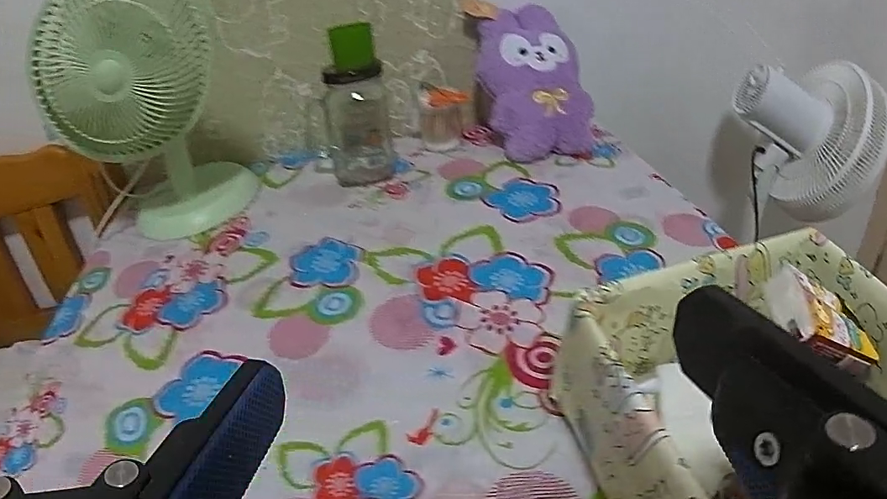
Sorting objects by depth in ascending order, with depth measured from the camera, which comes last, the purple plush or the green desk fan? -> the purple plush
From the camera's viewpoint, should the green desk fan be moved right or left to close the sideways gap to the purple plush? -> right
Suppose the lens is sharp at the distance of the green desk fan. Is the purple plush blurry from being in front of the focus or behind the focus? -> behind the focus
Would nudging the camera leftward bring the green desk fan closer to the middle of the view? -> yes
